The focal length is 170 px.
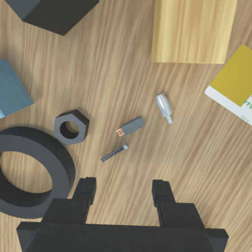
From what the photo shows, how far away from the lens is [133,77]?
0.576ft

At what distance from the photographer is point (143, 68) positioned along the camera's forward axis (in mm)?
173

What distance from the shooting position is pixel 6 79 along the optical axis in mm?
162

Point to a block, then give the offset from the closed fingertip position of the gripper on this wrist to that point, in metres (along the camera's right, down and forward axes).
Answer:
(192, 31), offset (0.048, -0.118, -0.033)

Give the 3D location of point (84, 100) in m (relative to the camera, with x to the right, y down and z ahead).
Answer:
(-0.044, -0.027, 0.186)

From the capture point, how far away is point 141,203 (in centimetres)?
23.2

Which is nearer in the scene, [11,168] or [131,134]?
[131,134]

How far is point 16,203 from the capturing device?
212mm

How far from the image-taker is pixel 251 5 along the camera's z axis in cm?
15.1

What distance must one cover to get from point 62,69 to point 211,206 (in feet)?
0.808

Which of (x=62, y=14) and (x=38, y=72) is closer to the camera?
(x=62, y=14)

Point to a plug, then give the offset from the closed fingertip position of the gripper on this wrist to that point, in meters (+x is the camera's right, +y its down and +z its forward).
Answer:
(164,107), offset (0.040, -0.070, 0.019)

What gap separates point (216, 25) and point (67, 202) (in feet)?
0.526

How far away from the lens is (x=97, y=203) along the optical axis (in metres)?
0.235

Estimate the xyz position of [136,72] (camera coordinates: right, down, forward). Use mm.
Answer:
(11, -53, 174)

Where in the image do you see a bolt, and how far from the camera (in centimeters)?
[114, 152], 20.0 centimeters

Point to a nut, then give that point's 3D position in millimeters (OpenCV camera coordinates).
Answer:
[65,132], at (-66, 8, 190)

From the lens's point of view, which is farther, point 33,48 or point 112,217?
point 112,217

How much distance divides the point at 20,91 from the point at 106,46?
97 mm

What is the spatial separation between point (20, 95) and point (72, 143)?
0.223 ft

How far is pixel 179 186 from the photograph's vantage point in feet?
0.723
